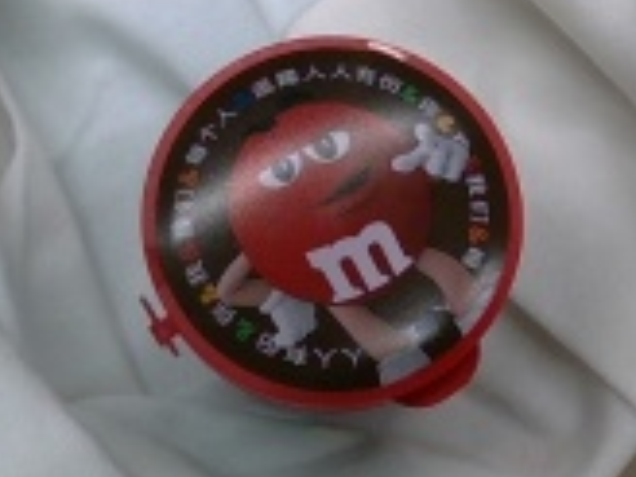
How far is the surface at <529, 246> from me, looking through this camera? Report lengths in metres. Close to 0.204 m.
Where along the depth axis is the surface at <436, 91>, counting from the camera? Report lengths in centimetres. Estimated at 14.5 cm.
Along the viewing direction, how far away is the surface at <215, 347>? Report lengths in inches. I'd say 5.4 in.
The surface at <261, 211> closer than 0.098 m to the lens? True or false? false
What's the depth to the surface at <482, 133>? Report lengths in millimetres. About 144 mm from the camera.
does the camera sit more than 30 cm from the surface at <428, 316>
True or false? false
